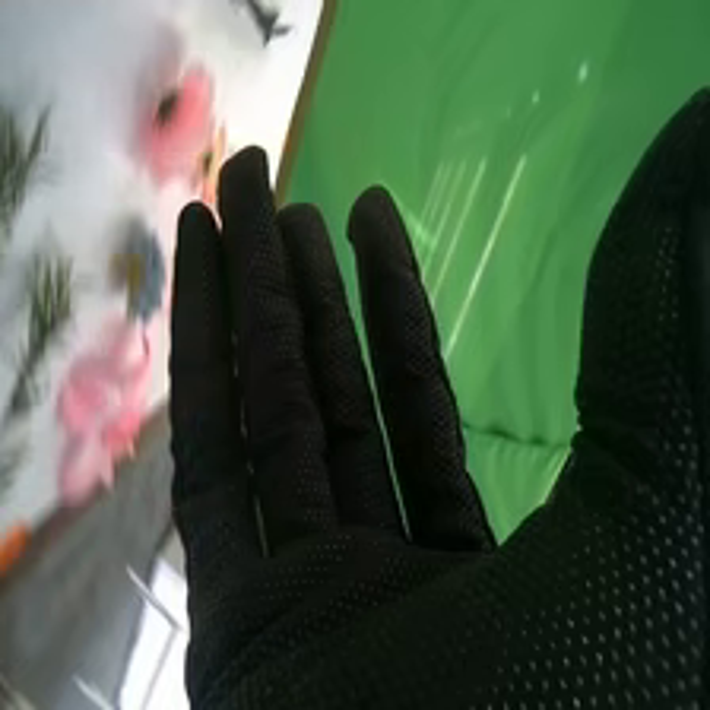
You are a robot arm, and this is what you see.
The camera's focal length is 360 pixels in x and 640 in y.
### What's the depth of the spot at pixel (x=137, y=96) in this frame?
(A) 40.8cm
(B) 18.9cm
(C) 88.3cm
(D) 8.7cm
(B) 18.9cm

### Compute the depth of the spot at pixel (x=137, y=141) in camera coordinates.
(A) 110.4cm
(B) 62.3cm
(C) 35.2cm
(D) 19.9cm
(D) 19.9cm

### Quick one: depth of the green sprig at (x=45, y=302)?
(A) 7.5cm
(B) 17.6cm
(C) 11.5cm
(B) 17.6cm

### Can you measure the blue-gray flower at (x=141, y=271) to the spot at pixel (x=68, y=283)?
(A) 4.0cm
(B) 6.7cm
(A) 4.0cm

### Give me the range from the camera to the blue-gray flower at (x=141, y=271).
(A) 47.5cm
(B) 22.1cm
(B) 22.1cm

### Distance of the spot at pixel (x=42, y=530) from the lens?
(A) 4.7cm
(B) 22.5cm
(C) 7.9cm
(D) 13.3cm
(B) 22.5cm

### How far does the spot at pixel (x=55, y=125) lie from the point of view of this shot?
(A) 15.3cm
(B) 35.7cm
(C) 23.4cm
(A) 15.3cm

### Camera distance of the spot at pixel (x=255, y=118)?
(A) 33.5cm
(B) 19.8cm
(A) 33.5cm

